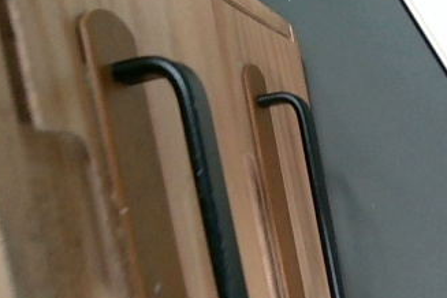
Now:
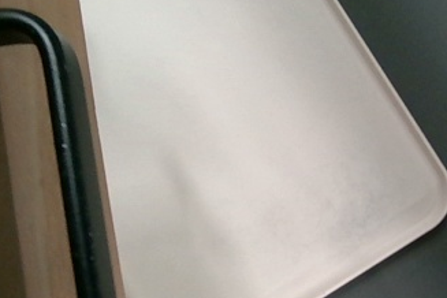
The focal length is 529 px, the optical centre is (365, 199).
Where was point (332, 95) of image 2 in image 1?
out of view
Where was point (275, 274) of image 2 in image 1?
out of view
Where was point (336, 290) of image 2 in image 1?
out of view
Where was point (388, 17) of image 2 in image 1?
out of view
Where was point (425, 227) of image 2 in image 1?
out of view
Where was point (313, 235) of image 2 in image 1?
out of view
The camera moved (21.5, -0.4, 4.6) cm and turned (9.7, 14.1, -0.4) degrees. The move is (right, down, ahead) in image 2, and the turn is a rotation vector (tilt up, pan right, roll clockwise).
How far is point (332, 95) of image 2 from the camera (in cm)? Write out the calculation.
Match in image 1: out of view, so can't triangulate
Depth ≈ 43.6 cm
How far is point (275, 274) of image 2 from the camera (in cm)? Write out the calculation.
Match in image 1: out of view, so can't triangulate
Depth ≈ 42.3 cm
